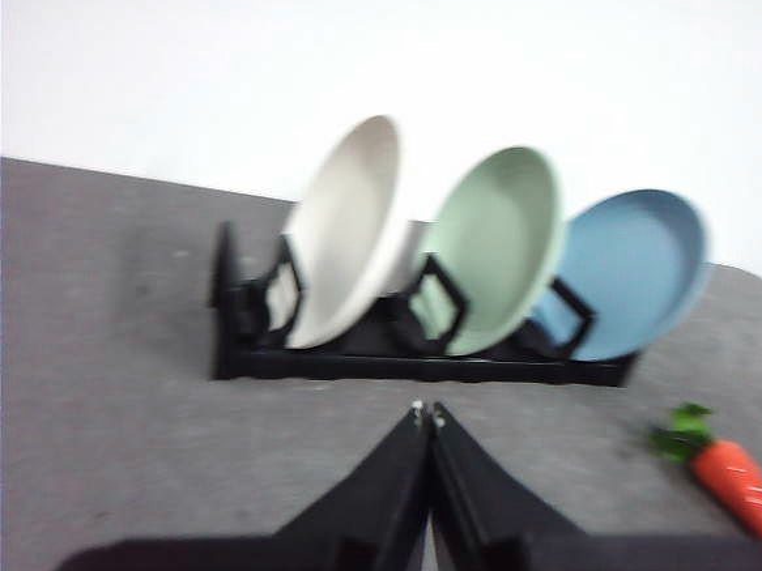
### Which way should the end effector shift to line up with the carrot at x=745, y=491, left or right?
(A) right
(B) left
A

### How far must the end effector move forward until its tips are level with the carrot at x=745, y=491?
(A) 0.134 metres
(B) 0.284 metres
B

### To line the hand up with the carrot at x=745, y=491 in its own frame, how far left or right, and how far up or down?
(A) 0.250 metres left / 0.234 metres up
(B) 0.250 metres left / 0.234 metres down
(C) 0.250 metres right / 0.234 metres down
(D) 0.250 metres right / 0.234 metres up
C

